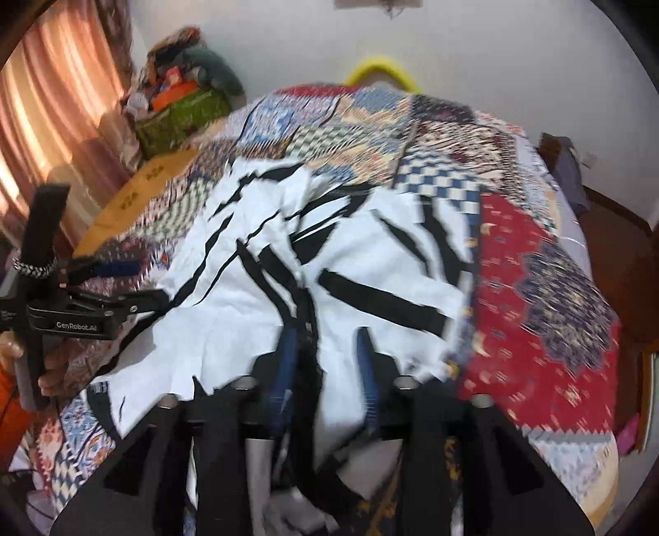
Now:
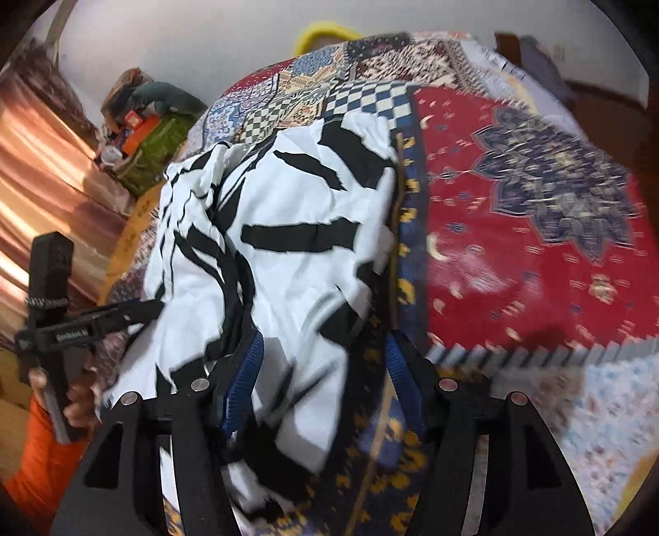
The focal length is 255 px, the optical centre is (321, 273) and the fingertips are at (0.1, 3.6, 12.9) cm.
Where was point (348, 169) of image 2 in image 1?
[441, 263]
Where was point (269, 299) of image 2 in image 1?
[340, 350]
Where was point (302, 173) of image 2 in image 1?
[398, 249]
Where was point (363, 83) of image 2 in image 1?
[437, 158]
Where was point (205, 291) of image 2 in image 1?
[260, 314]
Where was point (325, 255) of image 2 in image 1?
[409, 332]
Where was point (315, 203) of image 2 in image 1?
[405, 280]
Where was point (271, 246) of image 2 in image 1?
[350, 300]
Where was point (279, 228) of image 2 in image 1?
[364, 288]
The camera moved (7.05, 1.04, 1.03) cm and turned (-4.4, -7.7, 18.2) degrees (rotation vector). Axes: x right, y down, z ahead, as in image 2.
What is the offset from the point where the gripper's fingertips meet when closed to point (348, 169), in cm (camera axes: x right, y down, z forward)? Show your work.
Same point in image 1: (441, 263)
Lens distortion: too large to triangulate
Depth ~ 12.6 cm
Right of the camera ~ 1.4 cm
Down from the camera ~ -5.5 cm
From the fingertips = (right, down, depth) - fingertips = (1.4, -5.5, 12.6) - (0.1, 3.6, 12.9) = (1.3, -9.1, -0.3) cm
Between the fingers? no
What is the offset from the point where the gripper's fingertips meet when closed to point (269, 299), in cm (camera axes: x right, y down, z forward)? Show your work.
Same point in image 1: (340, 350)
Lens distortion: small
With the camera's turn undone = (340, 350) rotated by (4.4, 7.7, -18.2) degrees = (394, 316)
Shift in x = 394 - 269 = 125 px
Pixels from centre = 394 - 321 = 73 px
Depth = (focal length * move right - pixels from centre * move ahead) / shift = (255 * 7.05 - 73 * 1.03) / 125 = (1797.75 - 75.19) / 125 = 1722.56 / 125 = 13.8 cm
Right of the camera = (x - centre x) * depth / focal length = (269 - 321) * 13.8 / 255 = -2.8 cm
Down from the camera = (y - centre y) * depth / focal length = (299 - 273) * 13.8 / 255 = 1.4 cm
From the fingertips = (right, down, depth) - fingertips = (-2.8, 1.4, 13.8) - (0.1, 3.6, 12.9) = (-2.9, -2.2, 0.9) cm
Between the fingers? no
